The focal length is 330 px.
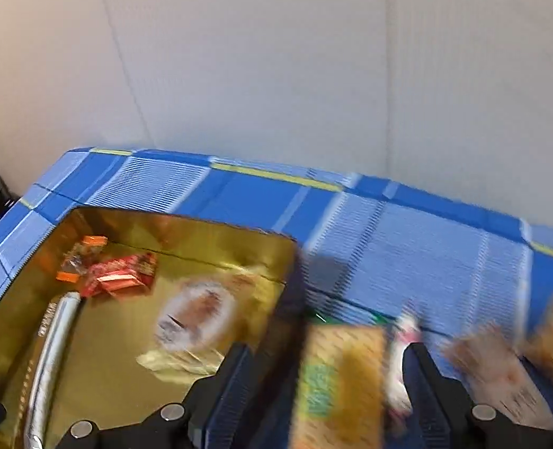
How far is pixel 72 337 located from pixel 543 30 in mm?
475

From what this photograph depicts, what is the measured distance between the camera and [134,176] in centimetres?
42.9

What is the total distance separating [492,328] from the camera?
6.72 inches

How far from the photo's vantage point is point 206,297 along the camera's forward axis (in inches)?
8.13

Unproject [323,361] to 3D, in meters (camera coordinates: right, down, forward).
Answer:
(0.025, 0.078, 0.173)

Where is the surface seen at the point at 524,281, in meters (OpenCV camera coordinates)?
(0.188, 0.040, 0.194)

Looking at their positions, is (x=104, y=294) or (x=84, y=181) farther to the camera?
(x=84, y=181)

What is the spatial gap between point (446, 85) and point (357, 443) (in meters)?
0.280

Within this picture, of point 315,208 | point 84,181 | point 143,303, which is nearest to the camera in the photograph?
point 143,303

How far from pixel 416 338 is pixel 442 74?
0.720ft

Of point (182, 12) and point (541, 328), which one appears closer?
point (541, 328)

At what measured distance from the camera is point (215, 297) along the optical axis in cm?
20.4

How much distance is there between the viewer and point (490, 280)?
0.665ft

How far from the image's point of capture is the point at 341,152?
349mm

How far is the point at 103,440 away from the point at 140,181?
39.4cm

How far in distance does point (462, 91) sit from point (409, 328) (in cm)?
20.9

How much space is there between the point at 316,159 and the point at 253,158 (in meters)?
0.090

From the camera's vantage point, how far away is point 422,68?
242mm

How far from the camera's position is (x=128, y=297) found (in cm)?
26.6

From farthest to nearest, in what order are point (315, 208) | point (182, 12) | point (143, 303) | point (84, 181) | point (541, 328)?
1. point (84, 181)
2. point (182, 12)
3. point (315, 208)
4. point (143, 303)
5. point (541, 328)

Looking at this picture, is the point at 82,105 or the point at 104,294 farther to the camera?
the point at 82,105

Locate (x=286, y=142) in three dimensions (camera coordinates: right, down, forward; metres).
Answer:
(0.010, -0.097, 0.378)

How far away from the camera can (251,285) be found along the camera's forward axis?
0.218 metres
